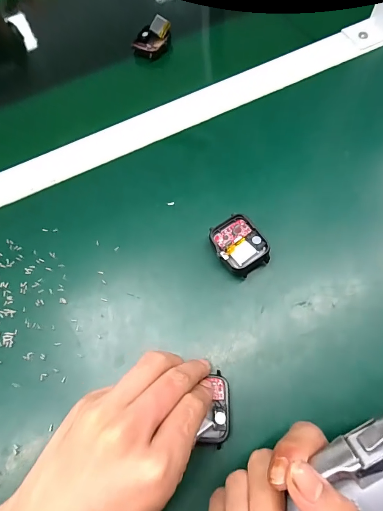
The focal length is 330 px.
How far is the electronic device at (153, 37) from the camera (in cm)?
38.6
